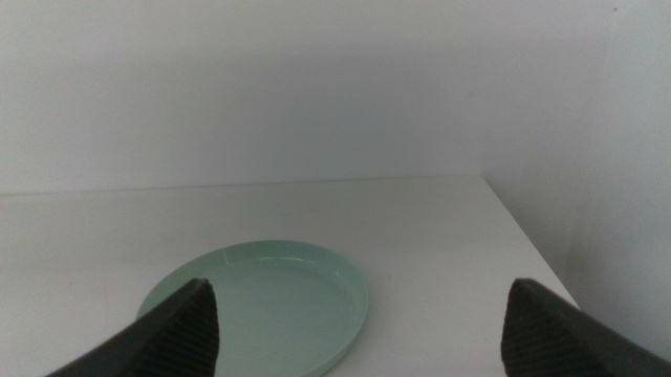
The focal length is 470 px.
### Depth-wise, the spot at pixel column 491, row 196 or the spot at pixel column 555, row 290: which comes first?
spot at pixel column 555, row 290

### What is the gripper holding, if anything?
Nothing, the gripper is empty.

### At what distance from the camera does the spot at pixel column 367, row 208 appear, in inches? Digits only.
22.9

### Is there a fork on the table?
No, there is no fork.

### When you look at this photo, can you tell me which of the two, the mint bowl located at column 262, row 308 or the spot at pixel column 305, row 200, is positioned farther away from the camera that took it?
spot at pixel column 305, row 200

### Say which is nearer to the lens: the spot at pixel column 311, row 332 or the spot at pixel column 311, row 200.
spot at pixel column 311, row 332

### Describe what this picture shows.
A pale green round dish, like a plate or shallow bowl, sits on a white surface with pale walls behind and to the right, and two dark gripper fingers show at the bottom.

